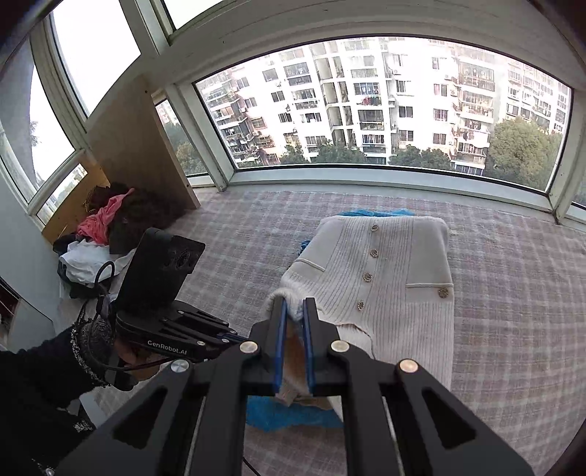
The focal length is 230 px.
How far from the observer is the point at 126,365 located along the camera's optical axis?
99 mm

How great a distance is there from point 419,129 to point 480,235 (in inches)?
8.47

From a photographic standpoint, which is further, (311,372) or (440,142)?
(440,142)

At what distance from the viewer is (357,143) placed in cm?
40.9

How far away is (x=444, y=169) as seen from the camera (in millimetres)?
352

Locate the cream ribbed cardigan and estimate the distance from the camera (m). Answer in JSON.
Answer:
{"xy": [381, 278], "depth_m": 0.203}

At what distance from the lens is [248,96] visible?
0.409 meters

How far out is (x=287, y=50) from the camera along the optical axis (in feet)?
0.960

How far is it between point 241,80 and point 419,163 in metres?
0.406

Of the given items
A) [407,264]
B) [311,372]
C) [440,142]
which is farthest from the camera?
[440,142]

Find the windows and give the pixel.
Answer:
(366,110)

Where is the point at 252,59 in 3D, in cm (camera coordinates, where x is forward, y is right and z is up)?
(32.6, -7.7, 36.0)

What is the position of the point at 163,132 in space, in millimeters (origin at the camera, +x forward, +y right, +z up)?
(425, -309, 267)

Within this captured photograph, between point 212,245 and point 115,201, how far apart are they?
1.194ft

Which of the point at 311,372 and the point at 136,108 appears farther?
the point at 136,108

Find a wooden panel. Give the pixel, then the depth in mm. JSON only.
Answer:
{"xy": [143, 154], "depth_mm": 500}

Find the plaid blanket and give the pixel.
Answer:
(513, 330)

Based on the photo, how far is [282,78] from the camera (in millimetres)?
351

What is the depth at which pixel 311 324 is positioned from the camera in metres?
0.106

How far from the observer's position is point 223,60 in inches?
12.18

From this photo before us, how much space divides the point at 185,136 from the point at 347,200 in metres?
0.402
